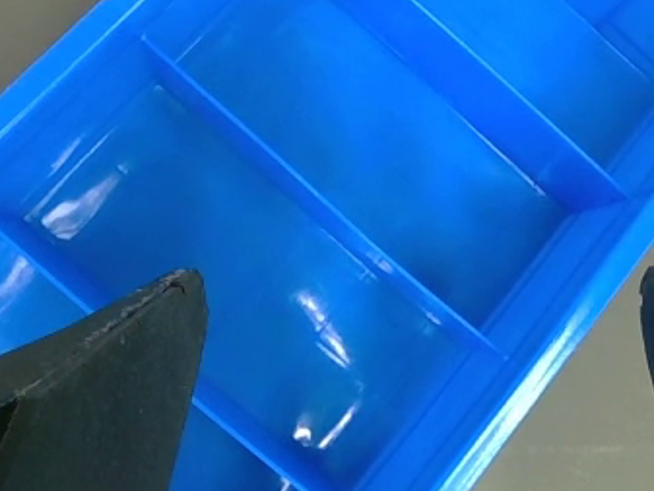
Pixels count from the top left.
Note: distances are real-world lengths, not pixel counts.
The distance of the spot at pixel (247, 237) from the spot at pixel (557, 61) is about seventeen centimetres.
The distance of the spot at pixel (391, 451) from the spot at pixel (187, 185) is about fourteen centimetres.
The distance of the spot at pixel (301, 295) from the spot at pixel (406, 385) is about six centimetres.
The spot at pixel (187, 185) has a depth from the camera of thirty-three centimetres.
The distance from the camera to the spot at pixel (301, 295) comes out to thirty-four centimetres.
